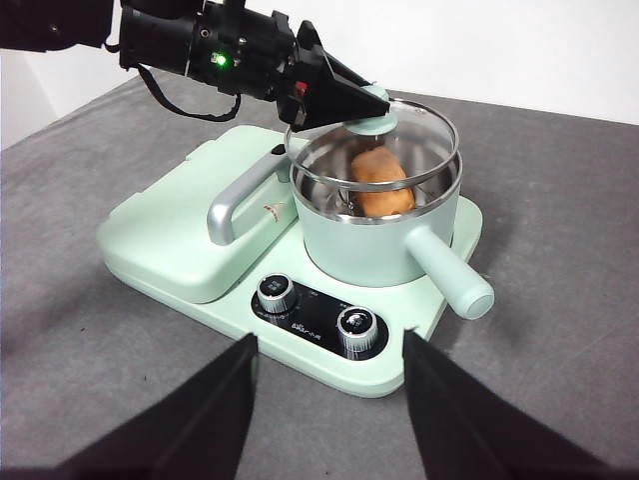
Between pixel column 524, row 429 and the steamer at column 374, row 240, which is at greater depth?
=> The steamer at column 374, row 240 is the more distant one.
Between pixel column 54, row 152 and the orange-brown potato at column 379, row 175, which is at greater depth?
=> Pixel column 54, row 152 is the more distant one.
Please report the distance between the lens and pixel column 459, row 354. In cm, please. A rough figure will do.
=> Roughly 41 centimetres from the viewpoint.
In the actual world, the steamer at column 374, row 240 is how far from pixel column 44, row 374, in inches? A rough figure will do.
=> 14 inches or so.
